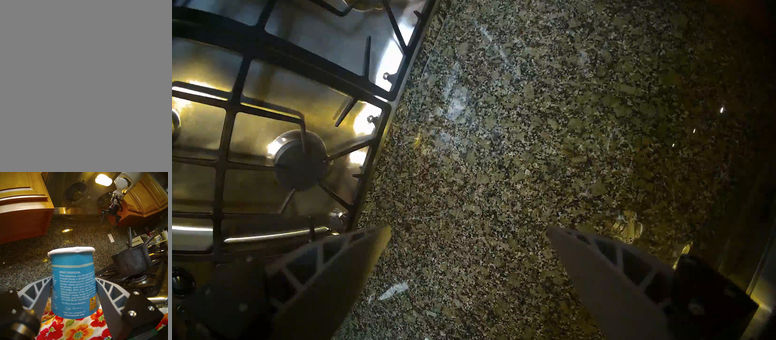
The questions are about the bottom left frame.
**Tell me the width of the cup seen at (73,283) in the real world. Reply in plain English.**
5.3 centimetres, roughly.

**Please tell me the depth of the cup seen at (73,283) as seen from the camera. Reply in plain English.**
Around 8.7 centimetres.

